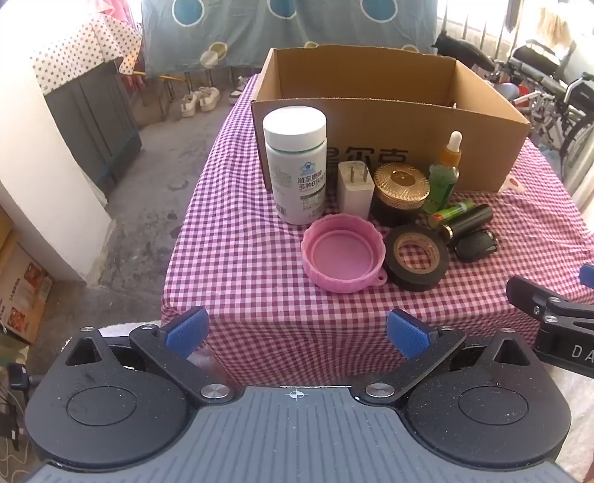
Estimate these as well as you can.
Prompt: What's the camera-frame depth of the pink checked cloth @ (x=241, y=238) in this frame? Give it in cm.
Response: 26.4

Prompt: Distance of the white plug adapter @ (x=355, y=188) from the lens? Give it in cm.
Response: 23.2

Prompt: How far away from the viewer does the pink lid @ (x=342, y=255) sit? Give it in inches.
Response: 9.5

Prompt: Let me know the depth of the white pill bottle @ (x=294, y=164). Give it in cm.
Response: 20.8

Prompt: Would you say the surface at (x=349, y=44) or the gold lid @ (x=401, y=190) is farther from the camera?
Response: surface at (x=349, y=44)

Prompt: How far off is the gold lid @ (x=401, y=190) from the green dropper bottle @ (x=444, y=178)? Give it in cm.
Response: 4.8

